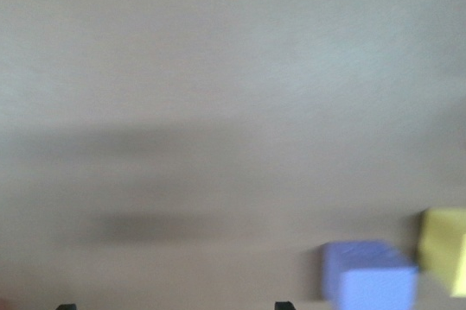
Viewed from the camera, which direction does the laid purple block seen at 368,279 move if it trades places with the yellow block seen at 445,248: left or right?
=> right
If you swept your gaze across the photo from one side edge to the other, which edge, right or left, should you start from to reach the yellow block seen at 445,248 as late as possible?
=> left
Would cropping away the right half of the photo leave the laid purple block seen at 368,279 in it?
=> no
